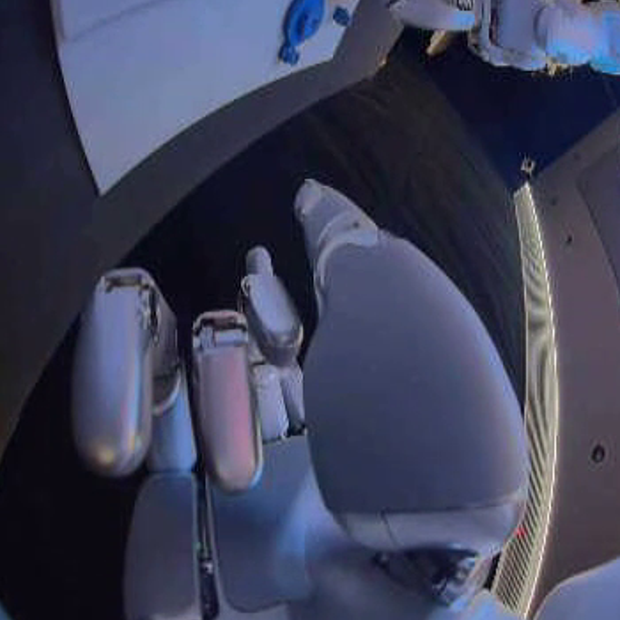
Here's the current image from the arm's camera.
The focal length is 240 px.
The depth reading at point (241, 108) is 27 cm.
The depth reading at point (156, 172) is 21 cm.
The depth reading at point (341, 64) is 40 cm.
